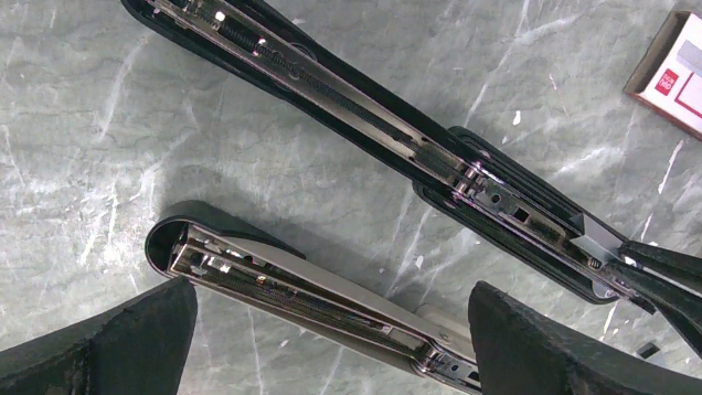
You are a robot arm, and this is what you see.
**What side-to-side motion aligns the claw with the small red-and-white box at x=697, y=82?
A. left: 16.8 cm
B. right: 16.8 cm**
B

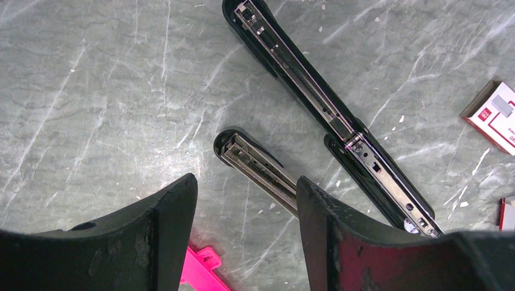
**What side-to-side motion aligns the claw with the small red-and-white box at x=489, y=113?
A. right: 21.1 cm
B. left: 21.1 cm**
A

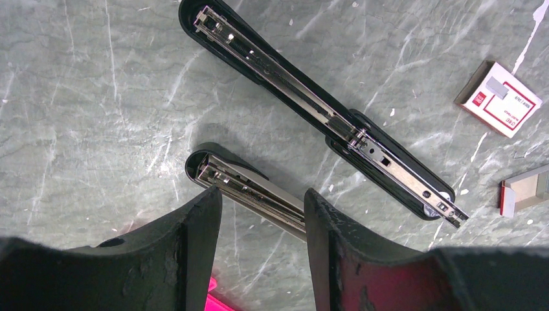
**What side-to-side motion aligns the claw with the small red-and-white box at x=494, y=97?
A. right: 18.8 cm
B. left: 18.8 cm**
A

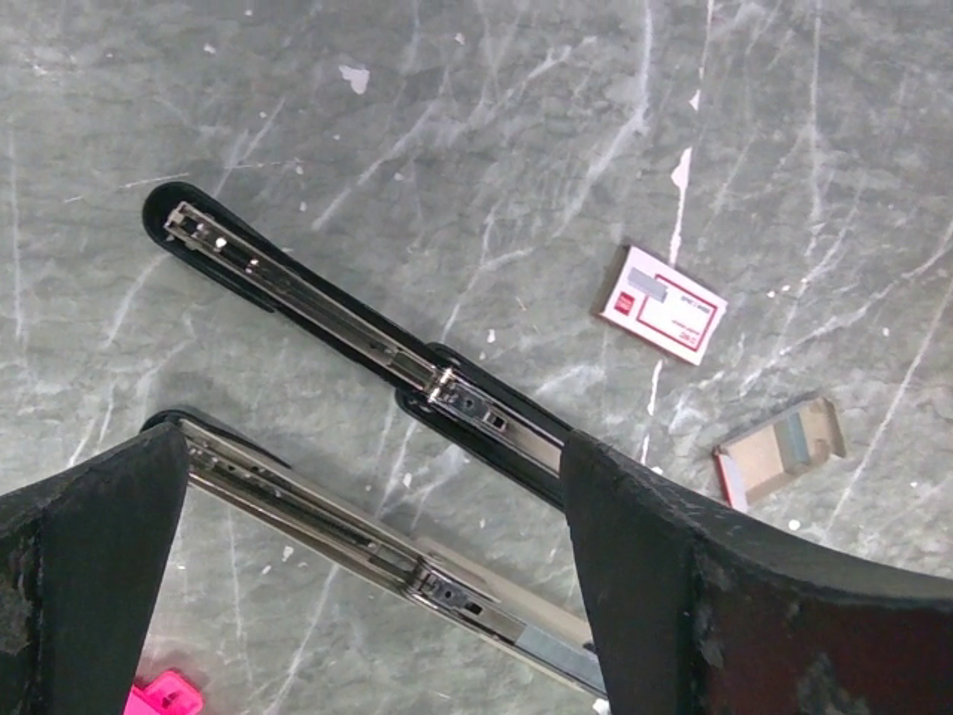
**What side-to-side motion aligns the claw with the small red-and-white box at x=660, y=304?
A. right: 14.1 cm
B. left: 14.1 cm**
A

